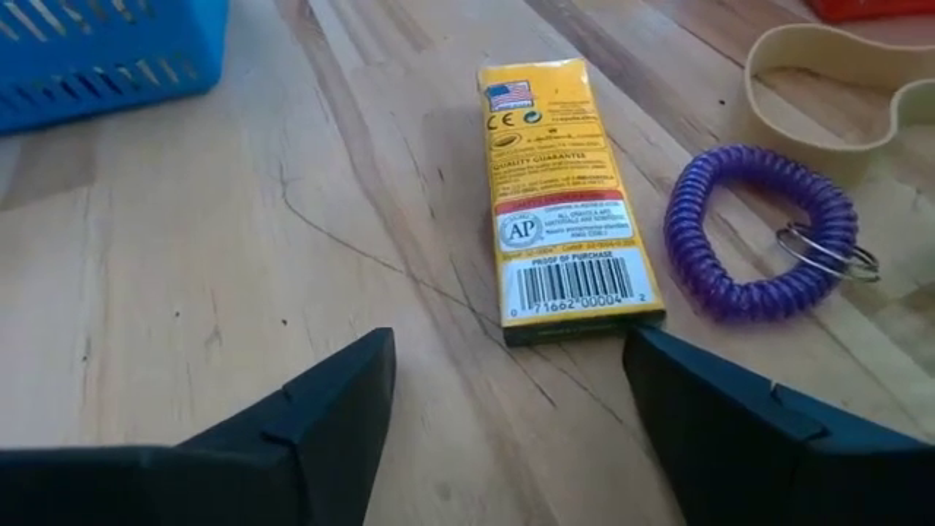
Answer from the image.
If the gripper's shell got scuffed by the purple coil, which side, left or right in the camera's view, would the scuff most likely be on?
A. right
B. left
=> A.
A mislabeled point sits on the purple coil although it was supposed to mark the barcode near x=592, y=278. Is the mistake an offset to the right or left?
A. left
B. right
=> B.
